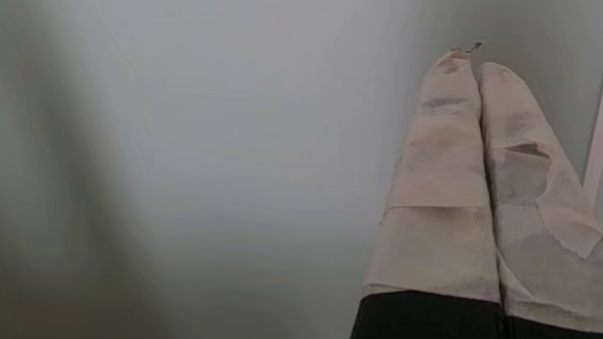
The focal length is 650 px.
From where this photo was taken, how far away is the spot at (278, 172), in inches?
about 23.2 inches

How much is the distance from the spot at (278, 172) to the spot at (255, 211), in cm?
about 5.6 centimetres

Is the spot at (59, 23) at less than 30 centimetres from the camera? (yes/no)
no

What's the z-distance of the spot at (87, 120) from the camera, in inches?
about 23.6 inches

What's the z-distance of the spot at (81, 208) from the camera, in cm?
about 67.0 centimetres

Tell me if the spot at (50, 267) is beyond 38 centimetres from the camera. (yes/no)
yes

